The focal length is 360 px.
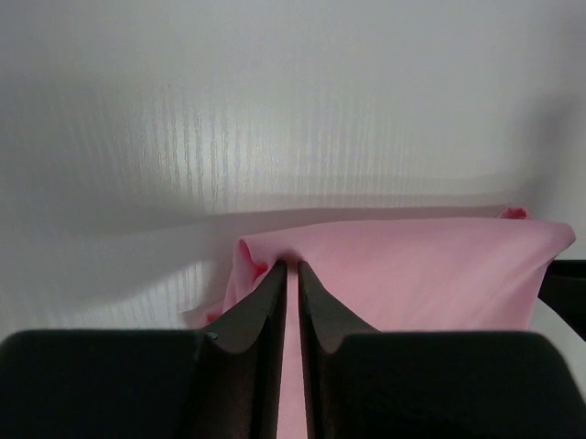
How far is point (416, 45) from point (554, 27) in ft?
0.40

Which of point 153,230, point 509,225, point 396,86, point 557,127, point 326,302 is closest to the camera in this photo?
point 326,302

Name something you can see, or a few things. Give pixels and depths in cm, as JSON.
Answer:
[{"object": "pink t-shirt", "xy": [412, 273], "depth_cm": 20.0}]

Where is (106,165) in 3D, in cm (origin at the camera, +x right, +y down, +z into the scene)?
(-6.4, -2.0, 12.2)

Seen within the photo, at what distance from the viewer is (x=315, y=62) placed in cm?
14.9

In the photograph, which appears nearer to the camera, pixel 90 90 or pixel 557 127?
pixel 90 90

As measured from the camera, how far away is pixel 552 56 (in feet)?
0.76

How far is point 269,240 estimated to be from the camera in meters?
0.15

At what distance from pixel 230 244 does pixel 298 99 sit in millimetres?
68

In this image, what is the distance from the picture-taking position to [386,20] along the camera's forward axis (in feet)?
0.52

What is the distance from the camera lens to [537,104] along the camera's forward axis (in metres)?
0.24

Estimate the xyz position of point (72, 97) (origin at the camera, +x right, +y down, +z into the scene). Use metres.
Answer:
(-0.070, -0.040, 0.111)

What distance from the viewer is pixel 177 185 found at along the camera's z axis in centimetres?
13.6

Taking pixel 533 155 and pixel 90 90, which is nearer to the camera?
pixel 90 90

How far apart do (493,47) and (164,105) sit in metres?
0.18

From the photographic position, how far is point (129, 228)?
0.13m

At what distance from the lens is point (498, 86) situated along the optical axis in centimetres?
21.3
